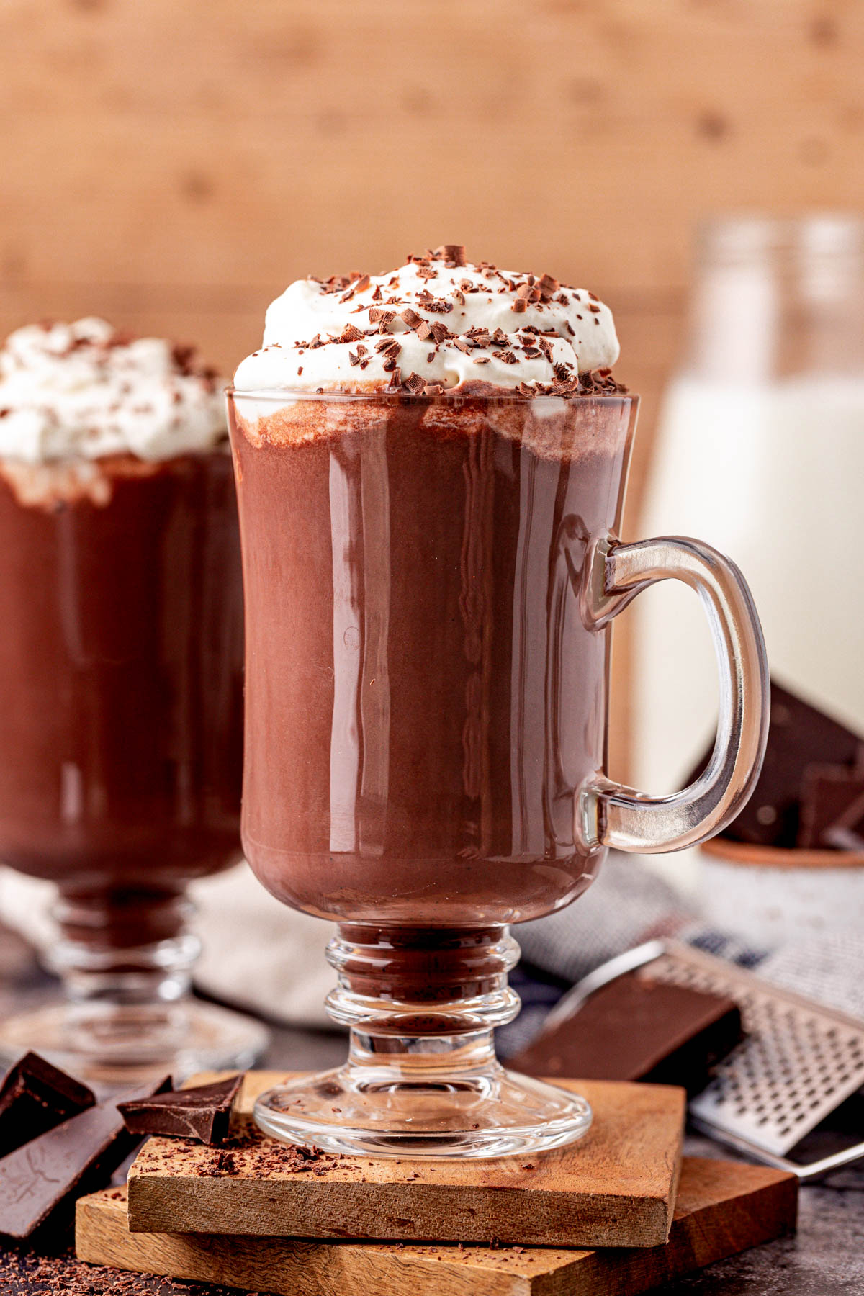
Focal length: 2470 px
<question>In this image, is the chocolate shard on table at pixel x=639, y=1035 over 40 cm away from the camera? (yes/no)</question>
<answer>Yes.</answer>
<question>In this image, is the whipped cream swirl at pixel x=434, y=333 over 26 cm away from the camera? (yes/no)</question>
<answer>Yes.</answer>
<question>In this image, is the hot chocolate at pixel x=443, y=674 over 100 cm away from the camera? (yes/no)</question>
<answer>No.</answer>
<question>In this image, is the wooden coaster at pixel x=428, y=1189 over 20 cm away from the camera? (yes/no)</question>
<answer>Yes.</answer>
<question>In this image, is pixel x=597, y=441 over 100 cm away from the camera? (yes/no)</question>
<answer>No.</answer>
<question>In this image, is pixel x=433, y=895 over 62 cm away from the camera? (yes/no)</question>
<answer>No.</answer>
